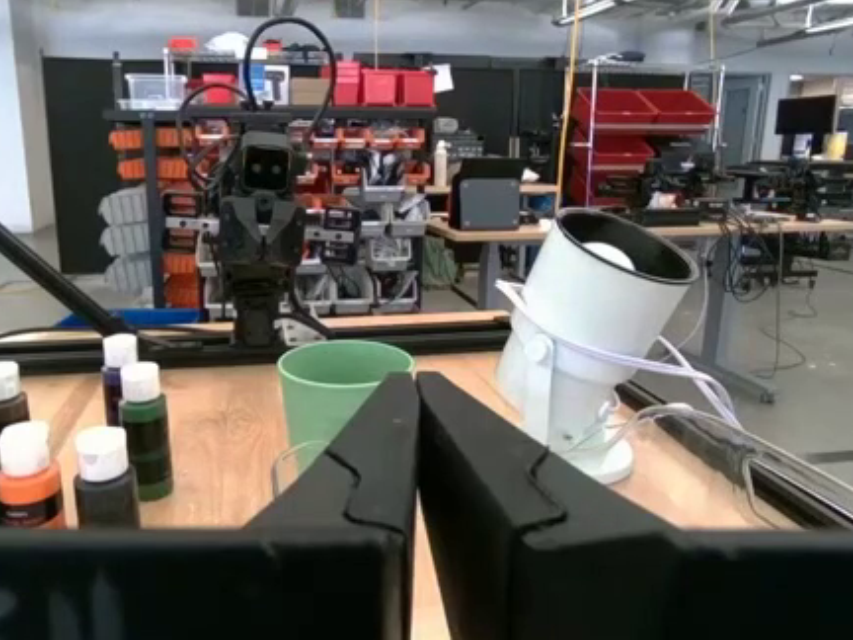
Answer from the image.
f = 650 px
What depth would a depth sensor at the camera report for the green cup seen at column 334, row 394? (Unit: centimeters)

Roughly 36.4 centimetres.

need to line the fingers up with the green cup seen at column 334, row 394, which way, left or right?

Left.

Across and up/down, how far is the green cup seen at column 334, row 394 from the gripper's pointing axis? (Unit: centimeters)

Left 2.1 centimetres; down 13.0 centimetres.

